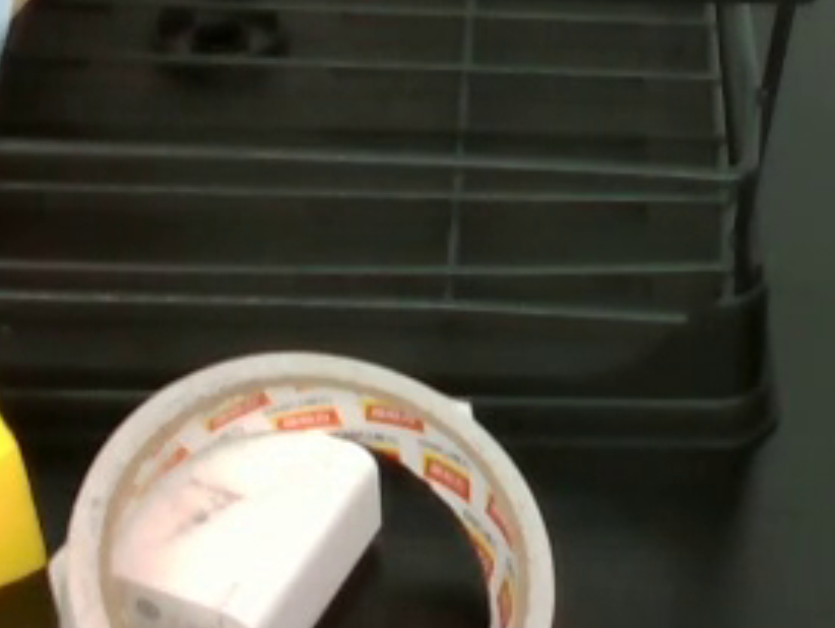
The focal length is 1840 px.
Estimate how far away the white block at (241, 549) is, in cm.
37.1
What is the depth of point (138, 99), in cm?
52.8
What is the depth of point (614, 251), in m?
0.498
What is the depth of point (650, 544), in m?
0.422
